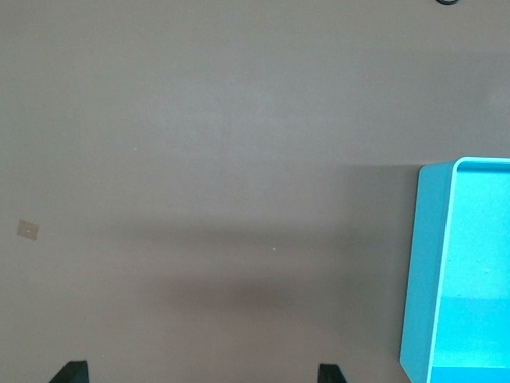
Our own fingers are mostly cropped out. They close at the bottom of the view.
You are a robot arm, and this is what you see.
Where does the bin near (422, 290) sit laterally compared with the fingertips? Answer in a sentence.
The lateral shift required before the jaws line up with the bin near (422, 290) is 26.5 cm right.

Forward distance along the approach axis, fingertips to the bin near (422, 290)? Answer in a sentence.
Measured along the approach axis, the fingertips are short of the bin near (422, 290) by 34.2 cm.

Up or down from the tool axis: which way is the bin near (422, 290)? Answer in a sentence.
In gripper coordinates, the vertical direction toward the bin near (422, 290) is down.

